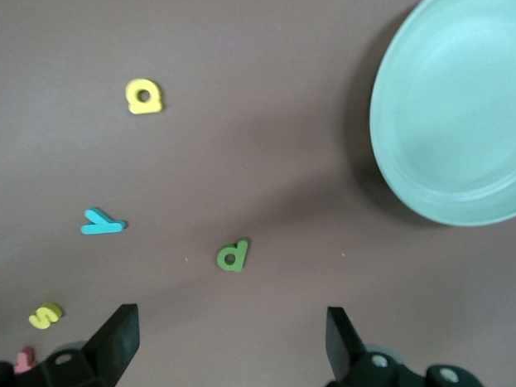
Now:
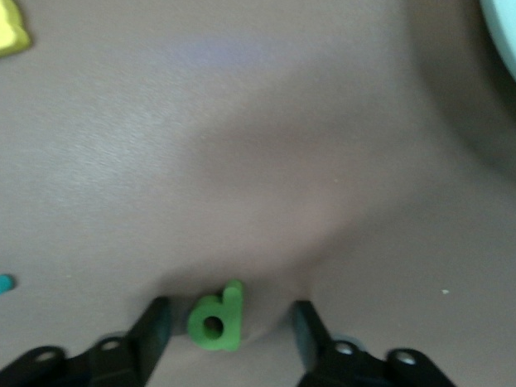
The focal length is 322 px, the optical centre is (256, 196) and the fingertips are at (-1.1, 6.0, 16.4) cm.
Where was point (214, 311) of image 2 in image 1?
[232, 251]
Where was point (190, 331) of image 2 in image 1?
[218, 259]
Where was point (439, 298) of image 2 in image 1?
[340, 258]
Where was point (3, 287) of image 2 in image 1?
[123, 227]
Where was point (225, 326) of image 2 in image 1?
[236, 259]
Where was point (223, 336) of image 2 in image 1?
[234, 264]
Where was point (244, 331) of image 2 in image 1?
[245, 263]
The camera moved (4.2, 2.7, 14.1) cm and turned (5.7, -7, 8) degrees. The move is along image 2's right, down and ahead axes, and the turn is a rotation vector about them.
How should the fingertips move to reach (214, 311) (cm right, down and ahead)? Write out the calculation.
In image 1: (232, 251)
Lens distortion: small
Without the rotation = (232, 251) rotated by (-5.7, 7, -8) degrees = (282, 285)
Shift in x = 282 − 214 = 68 px
Pixels from centre = 282 − 256 = 26 px
Depth = (focal length × move right − pixels from centre × move ahead) / shift = (322 × 4.2 − 26 × 14.1) / 68 = (1352.4 − 366.6) / 68 = 985.8 / 68 = 14.5 cm
Right of the camera = (x − centre x) × depth / focal length = (214 − 256) × 14.5 / 322 = -1.9 cm
Down from the camera = (y − centre y) × depth / focal length = (311 − 196) × 14.5 / 322 = 5.2 cm
Offset = (right, down, depth) − fingertips = (-1.9, 5.2, 14.5) − (-1.1, 6.0, 16.4) = (-0.8, -0.8, -1.9) cm
Between the fingers? yes
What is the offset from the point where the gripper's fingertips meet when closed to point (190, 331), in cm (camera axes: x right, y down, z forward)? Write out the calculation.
In image 1: (218, 259)
Lens distortion: small
Without the rotation = (218, 259) rotated by (-5.7, 7, -8) degrees = (269, 295)
Shift in x = 269 − 190 = 79 px
Pixels from centre = 269 − 256 = 13 px
Depth = (focal length × move right − pixels from centre × move ahead) / shift = (322 × 4.2 − 13 × 14.1) / 79 = (1352.4 − 183.3) / 79 = 1169.1 / 79 = 14.8 cm
Right of the camera = (x − centre x) × depth / focal length = (190 − 256) × 14.8 / 322 = -3.0 cm
Down from the camera = (y − centre y) × depth / focal length = (331 − 196) × 14.8 / 322 = 6.2 cm
Offset = (right, down, depth) − fingertips = (-3.0, 6.2, 14.8) − (-1.1, 6.0, 16.4) = (-1.9, 0.2, -1.6) cm
Between the fingers? maybe
